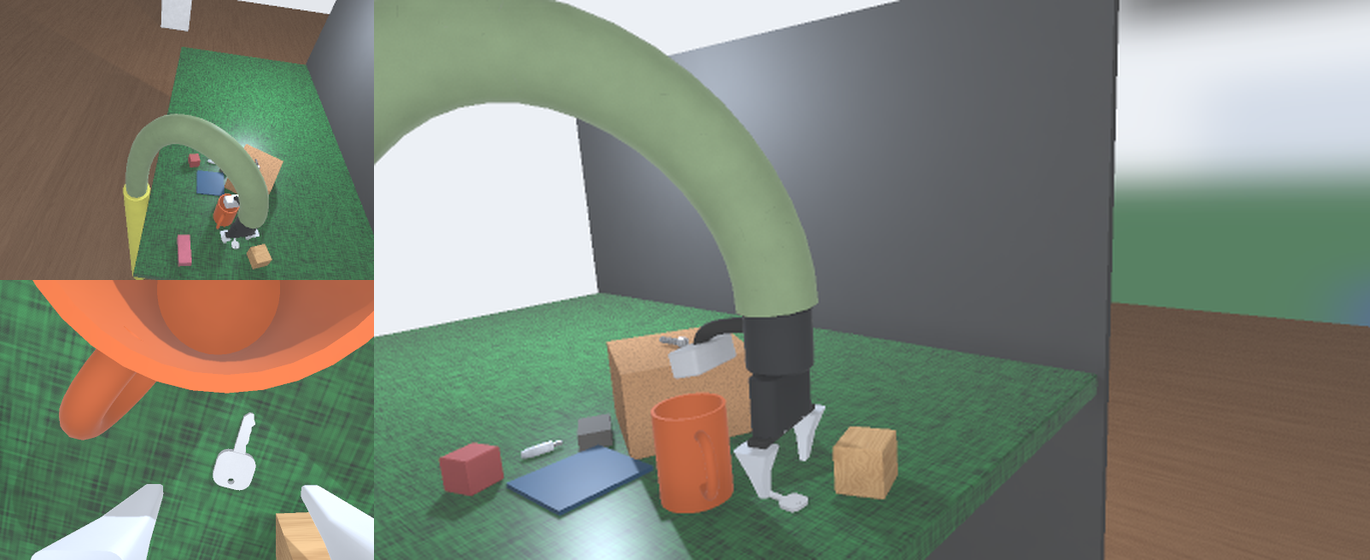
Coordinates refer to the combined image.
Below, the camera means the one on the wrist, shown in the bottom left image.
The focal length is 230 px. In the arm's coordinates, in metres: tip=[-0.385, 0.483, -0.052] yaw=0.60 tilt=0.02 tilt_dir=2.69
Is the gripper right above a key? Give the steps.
Key: at (236, 460)
Where the gripper would land: (228, 464)
Error right in the image ≈ 0.005 m
Error up in the image ≈ 0.002 m
Image right, in the arm's axes = (cos(yaw), sin(yaw)) = (cos(0.60), sin(0.60)) = (0.825, 0.565)
Image up, in the arm's axes = (-sin(yaw), cos(yaw)) = (-0.565, 0.825)
Move = error right * image right + error up * image up = 0.005 * (0.825, 0.565) + 0.002 * (-0.565, 0.825) = (0.003, 0.004) m
Goal = tip + move = (-0.385, 0.483) + (0.003, 0.004) = (-0.382, 0.487) m
Length of the move = sqrt(0.003^2 + 0.004^2) = 0.005 m
Lined up (within 0.02 m)? 0.005 < 0.02, so yes
